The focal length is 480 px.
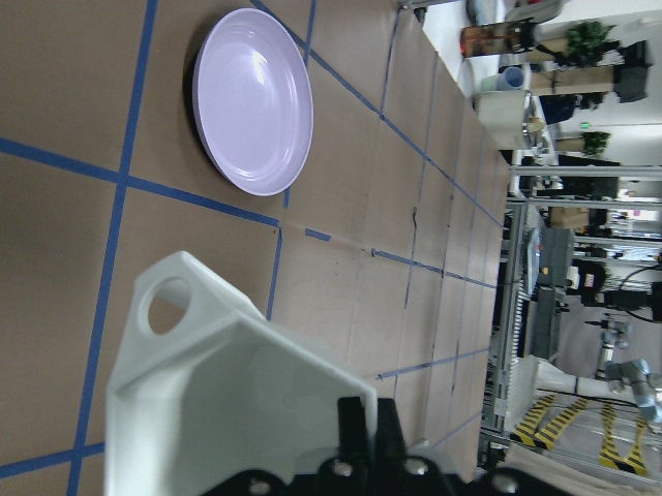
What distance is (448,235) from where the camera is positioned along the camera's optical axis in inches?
49.46

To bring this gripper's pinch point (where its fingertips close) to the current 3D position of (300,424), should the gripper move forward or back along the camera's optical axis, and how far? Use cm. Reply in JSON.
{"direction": "forward", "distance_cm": 4.5}

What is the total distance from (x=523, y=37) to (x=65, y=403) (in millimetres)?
1383

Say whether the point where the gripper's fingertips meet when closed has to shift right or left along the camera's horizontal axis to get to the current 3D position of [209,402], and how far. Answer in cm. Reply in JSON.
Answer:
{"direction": "left", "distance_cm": 6.8}

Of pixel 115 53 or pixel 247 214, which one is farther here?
pixel 247 214

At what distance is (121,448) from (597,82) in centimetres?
268.0

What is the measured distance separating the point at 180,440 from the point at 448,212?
1.108 meters

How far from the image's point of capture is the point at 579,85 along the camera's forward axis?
234.4cm

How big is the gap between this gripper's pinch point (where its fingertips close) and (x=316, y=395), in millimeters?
46

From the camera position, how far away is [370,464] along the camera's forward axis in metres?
0.121

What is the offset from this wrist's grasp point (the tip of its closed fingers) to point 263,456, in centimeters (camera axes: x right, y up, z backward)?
(-4.3, -3.3, -4.9)

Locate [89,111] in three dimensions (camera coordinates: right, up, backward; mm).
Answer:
(-198, 110, -384)

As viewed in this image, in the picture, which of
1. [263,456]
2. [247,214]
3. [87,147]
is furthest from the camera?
[247,214]

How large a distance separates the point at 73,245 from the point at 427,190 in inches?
32.65

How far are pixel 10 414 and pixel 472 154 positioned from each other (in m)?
1.272

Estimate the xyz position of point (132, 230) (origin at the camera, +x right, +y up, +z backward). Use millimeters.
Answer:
(-182, 15, -431)

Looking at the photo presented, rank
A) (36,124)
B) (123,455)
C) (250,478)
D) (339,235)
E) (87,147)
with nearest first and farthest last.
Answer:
(250,478), (123,455), (36,124), (87,147), (339,235)

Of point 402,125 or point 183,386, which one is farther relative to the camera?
point 402,125

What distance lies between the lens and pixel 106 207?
40.5 cm

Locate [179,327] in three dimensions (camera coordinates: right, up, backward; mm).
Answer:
(-66, -34, -203)

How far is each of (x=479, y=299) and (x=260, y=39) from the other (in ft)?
4.289

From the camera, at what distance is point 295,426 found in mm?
206

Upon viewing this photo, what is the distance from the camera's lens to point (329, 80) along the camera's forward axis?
68.8cm

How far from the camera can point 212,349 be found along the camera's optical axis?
0.206 metres

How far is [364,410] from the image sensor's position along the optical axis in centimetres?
14.4

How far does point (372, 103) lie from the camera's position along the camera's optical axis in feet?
2.673

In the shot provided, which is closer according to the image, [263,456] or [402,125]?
[263,456]
